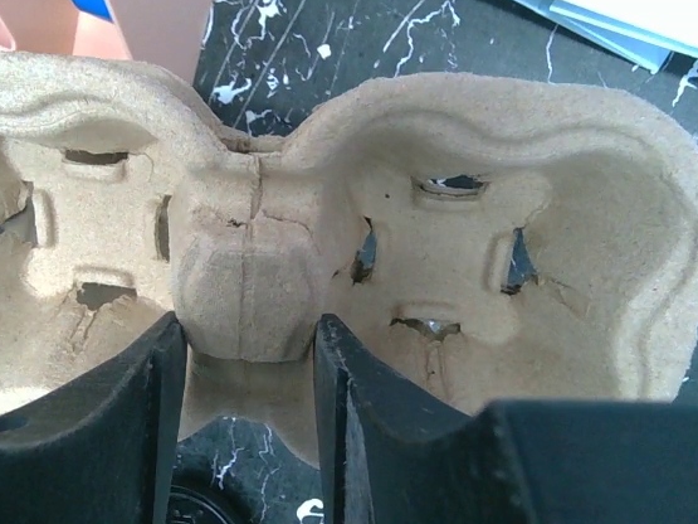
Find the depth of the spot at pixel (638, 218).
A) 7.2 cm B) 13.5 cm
B
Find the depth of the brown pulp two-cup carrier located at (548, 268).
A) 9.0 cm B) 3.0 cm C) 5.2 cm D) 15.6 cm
D
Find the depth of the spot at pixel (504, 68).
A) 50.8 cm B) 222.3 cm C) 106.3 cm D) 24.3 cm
D
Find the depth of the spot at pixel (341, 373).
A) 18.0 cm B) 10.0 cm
B
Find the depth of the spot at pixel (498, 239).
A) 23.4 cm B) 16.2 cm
B
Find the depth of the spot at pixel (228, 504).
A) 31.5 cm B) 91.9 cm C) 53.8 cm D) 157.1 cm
A
